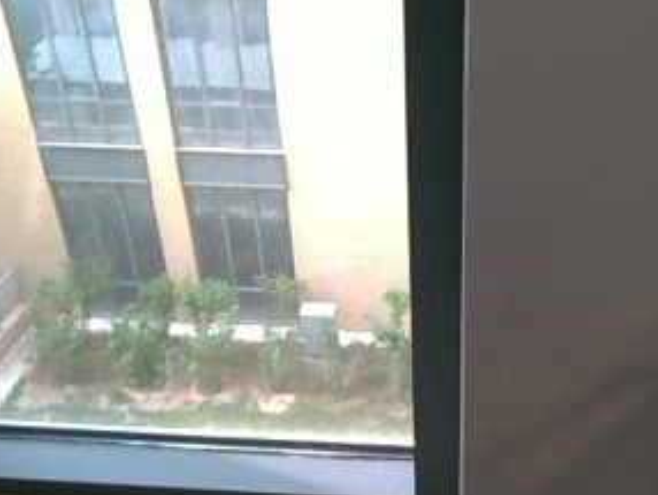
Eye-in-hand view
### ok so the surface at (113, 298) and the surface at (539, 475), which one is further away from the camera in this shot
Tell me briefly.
The surface at (113, 298) is the more distant one.

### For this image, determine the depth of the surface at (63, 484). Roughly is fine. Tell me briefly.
It's 1.15 m away.

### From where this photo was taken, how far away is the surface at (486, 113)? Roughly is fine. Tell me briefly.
Estimated at 0.48 m.

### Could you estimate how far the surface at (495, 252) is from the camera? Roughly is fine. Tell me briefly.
Roughly 0.52 m.

